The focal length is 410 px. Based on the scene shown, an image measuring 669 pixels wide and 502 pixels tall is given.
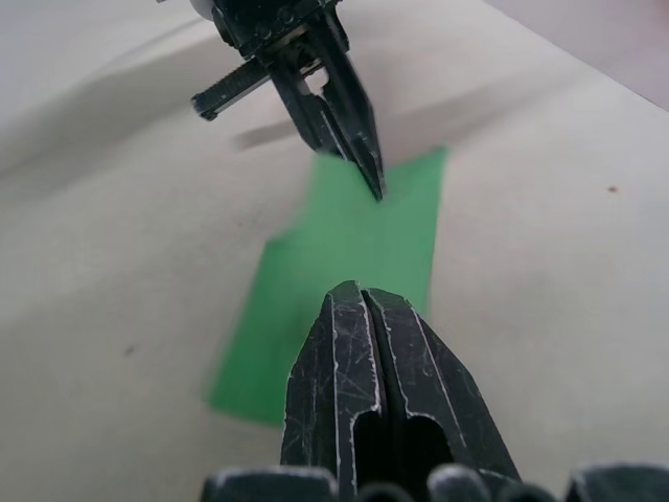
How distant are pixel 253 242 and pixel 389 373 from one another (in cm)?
13.0

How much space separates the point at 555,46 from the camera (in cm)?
24.6

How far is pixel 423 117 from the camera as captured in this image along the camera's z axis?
0.716ft

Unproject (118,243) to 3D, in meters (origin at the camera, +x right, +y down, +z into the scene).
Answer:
(-0.103, -0.002, 0.194)

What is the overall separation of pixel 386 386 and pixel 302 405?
13mm

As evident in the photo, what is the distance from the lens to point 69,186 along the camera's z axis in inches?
8.60

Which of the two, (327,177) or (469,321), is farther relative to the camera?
(327,177)

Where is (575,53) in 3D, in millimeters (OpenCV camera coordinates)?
(142, -115, 240)

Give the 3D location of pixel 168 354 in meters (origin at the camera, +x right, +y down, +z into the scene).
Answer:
(-0.065, 0.041, 0.159)

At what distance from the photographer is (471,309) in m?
0.157

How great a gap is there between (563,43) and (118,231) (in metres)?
0.275

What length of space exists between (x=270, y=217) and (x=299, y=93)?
2.28 inches

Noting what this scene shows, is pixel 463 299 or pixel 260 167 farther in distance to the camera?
pixel 260 167

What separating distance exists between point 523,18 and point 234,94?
7.90 inches

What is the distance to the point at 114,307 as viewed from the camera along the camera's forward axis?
174 mm

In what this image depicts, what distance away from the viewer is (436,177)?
0.639 ft

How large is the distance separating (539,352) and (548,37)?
0.207m

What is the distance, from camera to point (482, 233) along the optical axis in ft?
0.577

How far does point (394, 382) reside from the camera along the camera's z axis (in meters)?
0.064

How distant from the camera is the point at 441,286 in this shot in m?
0.164

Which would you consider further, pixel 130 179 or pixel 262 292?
pixel 130 179
